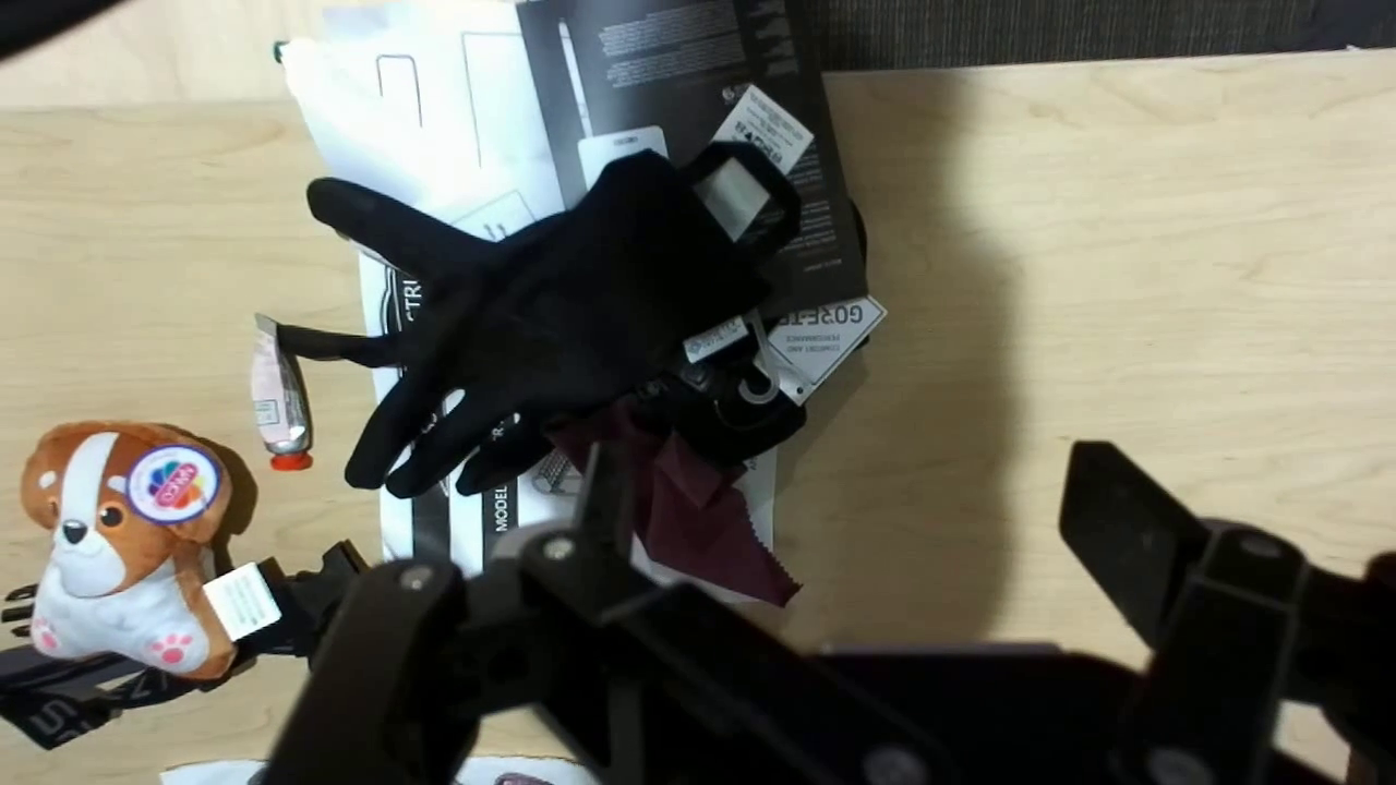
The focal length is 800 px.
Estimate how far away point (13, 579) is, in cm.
45.2
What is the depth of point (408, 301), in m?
0.383
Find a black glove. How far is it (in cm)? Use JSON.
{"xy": [567, 294], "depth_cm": 34.6}
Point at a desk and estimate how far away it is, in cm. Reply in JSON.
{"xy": [1145, 273], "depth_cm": 39.2}
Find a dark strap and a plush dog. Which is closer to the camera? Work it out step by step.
Dark strap: at (65, 713), depth ~ 44.4 cm
Plush dog: at (131, 552), depth ~ 37.5 cm
Compare the depths: 37.5 < 44.4
Closer to the camera: plush dog
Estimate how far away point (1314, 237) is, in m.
0.385
